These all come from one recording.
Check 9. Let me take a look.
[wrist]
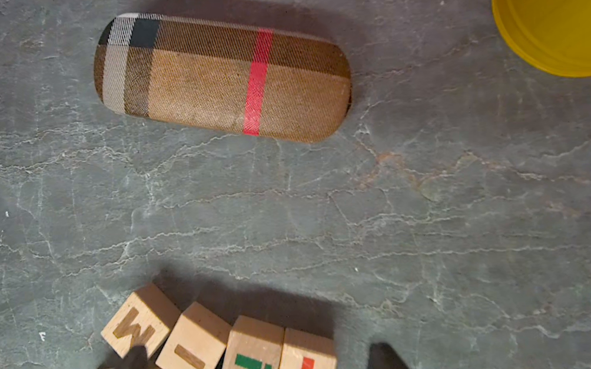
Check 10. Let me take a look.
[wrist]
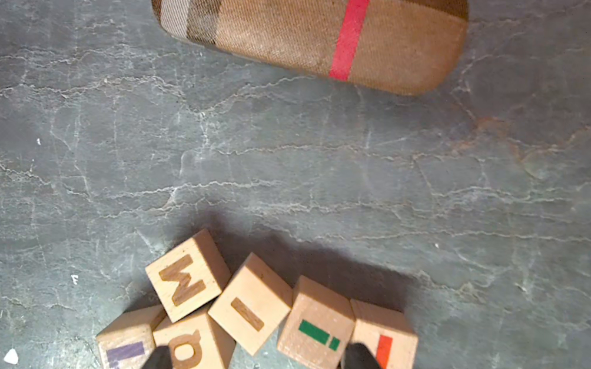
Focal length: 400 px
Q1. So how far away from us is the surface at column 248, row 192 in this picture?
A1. Approximately 228 mm.

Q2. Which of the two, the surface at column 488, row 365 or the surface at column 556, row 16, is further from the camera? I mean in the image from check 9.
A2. The surface at column 488, row 365.

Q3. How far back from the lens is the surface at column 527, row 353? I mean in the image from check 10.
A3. Approximately 229 mm.

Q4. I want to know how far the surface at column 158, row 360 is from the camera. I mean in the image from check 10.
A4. Approximately 88 mm.

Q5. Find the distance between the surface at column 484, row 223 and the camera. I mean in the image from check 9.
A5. Approximately 255 mm.

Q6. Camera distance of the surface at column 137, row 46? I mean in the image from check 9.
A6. Approximately 226 mm.

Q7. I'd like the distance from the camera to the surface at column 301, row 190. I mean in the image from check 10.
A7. Approximately 227 mm.

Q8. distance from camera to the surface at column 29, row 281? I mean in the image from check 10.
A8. Approximately 231 mm.

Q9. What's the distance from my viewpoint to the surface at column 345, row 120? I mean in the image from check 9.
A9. Approximately 259 mm.

